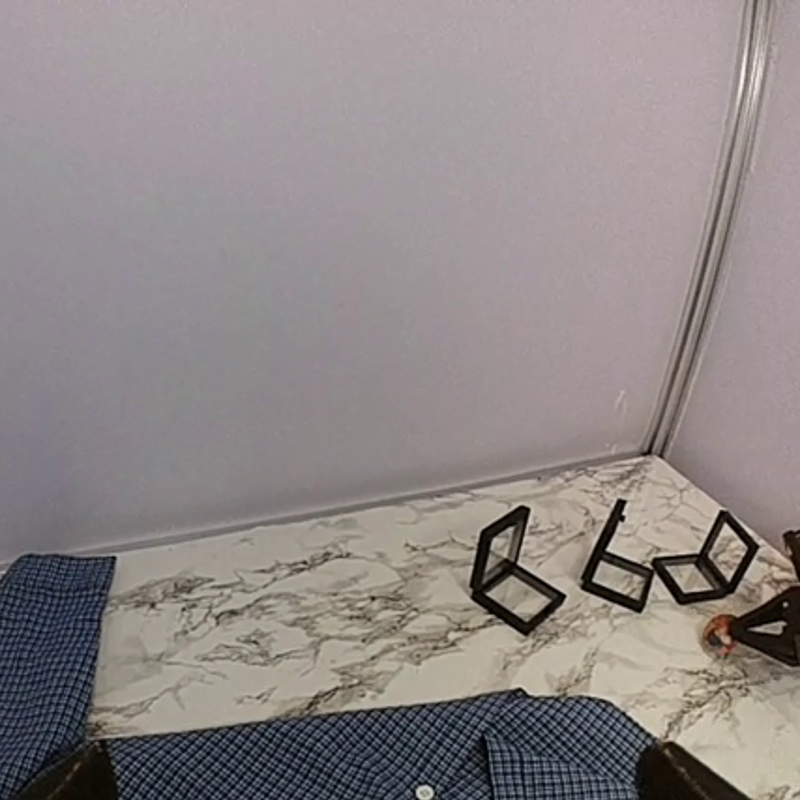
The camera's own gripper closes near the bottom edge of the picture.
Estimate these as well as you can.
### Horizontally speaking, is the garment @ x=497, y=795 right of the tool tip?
Yes

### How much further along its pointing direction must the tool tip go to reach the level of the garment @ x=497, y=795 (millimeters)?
~203 millimeters

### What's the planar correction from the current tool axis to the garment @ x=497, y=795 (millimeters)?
88 millimeters right and 295 millimeters down

